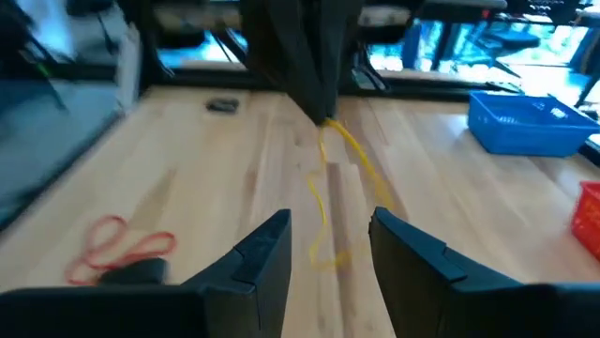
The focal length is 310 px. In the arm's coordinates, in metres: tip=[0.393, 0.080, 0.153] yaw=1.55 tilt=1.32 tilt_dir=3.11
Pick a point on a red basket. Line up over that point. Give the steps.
Red basket: pixel (586, 217)
Where the gripper would land: below the image
Offset right in the image ~ 0.288 m
Offset up in the image ~ 0.151 m
Image right, in the arm's axes = (cos(yaw), sin(yaw)) = (cos(1.55), sin(1.55)) = (0.021, 1.000)
Image up, in the arm's axes = (-sin(yaw), cos(yaw)) = (-1.000, 0.021)
Move = offset right * image right + offset up * image up = 0.288 * (0.021, 1.000) + 0.151 * (-1.000, 0.021) = (-0.145, 0.291) m
Goal = tip + move = (0.393, 0.080) + (-0.145, 0.291) = (0.248, 0.371) m
Distance to move = sqrt((-0.145)**2 + 0.291**2) = 0.325 m
Lined up before the move (within 0.02 m)? 0.325 >= 0.02, so no
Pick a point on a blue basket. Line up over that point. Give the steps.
Blue basket: pixel (521, 125)
Where the gripper would land: below the image
Offset right in the image ~ 0.293 m
Offset up in the image ~ 0.300 m
Image right, in the arm's axes = (cos(yaw), sin(yaw)) = (cos(1.55), sin(1.55)) = (0.021, 1.000)
Image up, in the arm's axes = (-sin(yaw), cos(yaw)) = (-1.000, 0.021)
Move = offset right * image right + offset up * image up = 0.293 * (0.021, 1.000) + 0.300 * (-1.000, 0.021) = (-0.294, 0.299) m
Goal = tip + move = (0.393, 0.080) + (-0.294, 0.299) = (0.099, 0.379) m
Distance to move = sqrt((-0.294)**2 + 0.299**2) = 0.419 m
Lined up before the move (within 0.02 m)? 0.419 >= 0.02, so no
